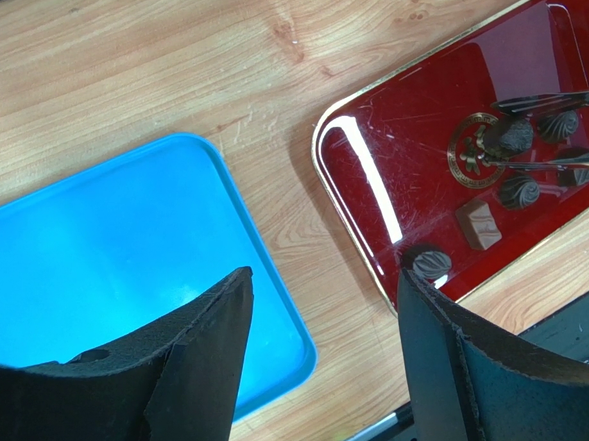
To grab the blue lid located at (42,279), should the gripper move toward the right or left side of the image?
Left
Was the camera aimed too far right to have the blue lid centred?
Yes
